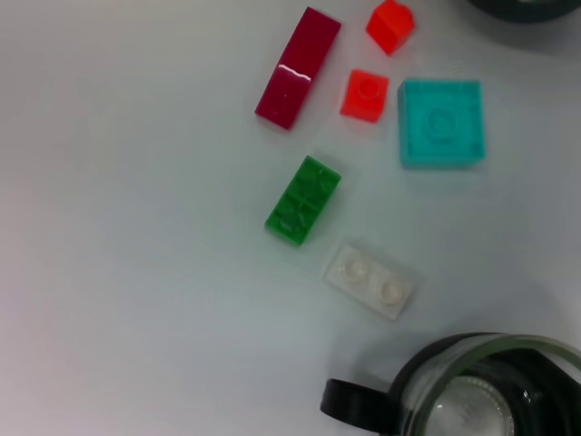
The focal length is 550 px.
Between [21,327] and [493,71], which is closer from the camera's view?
[21,327]

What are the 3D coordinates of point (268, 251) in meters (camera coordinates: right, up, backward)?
(-0.011, -0.012, -0.216)

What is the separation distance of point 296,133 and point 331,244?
4.8 centimetres

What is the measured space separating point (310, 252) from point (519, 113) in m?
0.110

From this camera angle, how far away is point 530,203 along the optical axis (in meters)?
0.231

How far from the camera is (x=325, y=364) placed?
0.691 feet

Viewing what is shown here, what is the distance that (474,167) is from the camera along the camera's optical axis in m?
0.231

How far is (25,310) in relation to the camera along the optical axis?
20.2 cm

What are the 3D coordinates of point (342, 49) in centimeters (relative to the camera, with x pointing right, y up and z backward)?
(2.0, 7.2, -23.4)

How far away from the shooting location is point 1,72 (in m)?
0.217

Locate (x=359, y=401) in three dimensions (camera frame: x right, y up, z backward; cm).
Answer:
(2.0, -5.9, -17.9)

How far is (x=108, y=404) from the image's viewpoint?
200mm

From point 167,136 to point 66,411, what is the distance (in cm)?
10.8

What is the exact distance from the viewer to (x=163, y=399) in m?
0.202

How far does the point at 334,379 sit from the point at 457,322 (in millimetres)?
60

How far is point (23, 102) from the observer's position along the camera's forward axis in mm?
216

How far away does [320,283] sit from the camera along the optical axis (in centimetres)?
21.6

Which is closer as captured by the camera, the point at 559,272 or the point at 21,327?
the point at 21,327

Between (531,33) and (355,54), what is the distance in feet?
0.264

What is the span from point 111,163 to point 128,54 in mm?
46

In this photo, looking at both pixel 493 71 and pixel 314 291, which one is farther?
pixel 493 71
